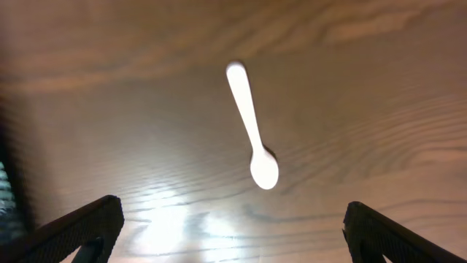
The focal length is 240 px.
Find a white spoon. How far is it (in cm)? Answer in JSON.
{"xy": [263, 164], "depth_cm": 29.4}
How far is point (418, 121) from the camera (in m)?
0.298
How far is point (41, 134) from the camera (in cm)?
27.3
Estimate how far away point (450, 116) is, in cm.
29.9
